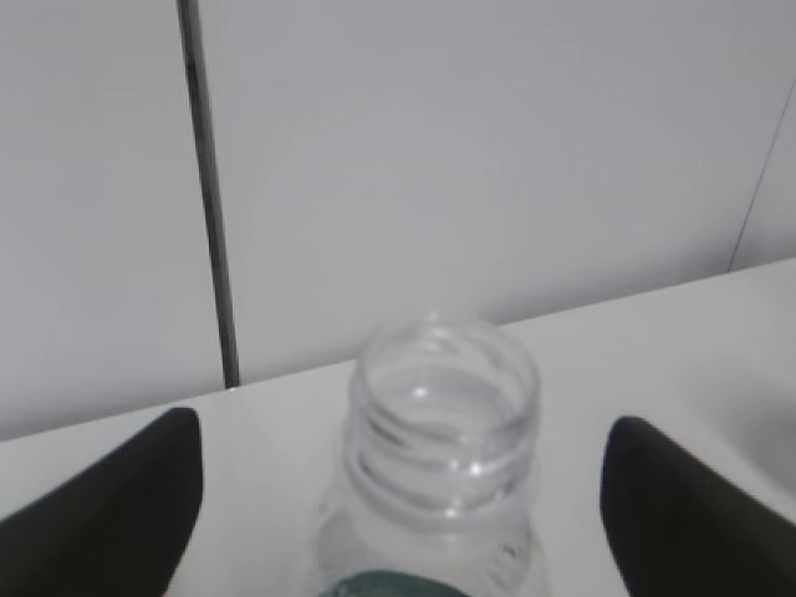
**Question:** how much to nudge the hand left or right for the bottle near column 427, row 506
Answer in cm. No need to be exact. Positive means right.
**Answer:** 1

**Question:** Is the bottle beyond where the jaws end up after a 30 cm advance along their pointing direction? Answer yes or no.
**Answer:** No

**Question:** Where is the bottle vertically relative to where my hand is pointing, in the wrist camera image? Answer in cm. No need to be exact. Count down as positive.
**Answer:** 13

